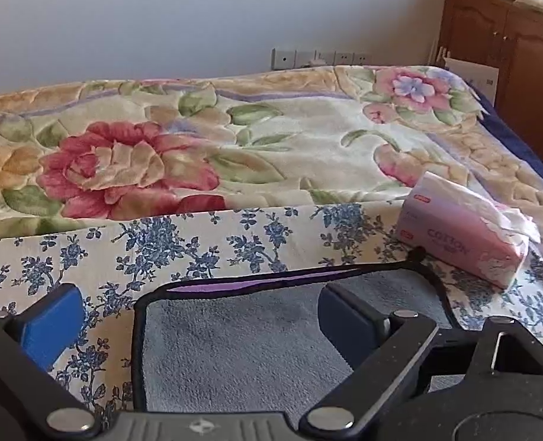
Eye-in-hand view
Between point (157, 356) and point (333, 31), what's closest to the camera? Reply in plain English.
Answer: That would be point (157, 356).
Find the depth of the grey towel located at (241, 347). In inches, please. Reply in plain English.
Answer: Roughly 14.3 inches.
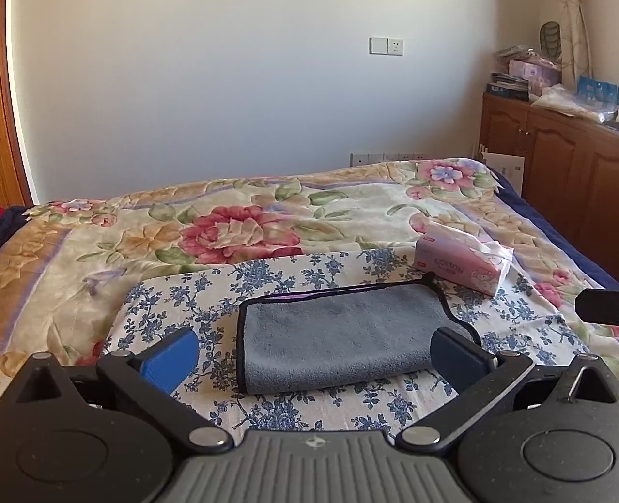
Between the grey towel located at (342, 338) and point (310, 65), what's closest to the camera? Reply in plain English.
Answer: That would be the grey towel located at (342, 338).
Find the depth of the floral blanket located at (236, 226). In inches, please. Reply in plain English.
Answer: Roughly 32.7 inches.
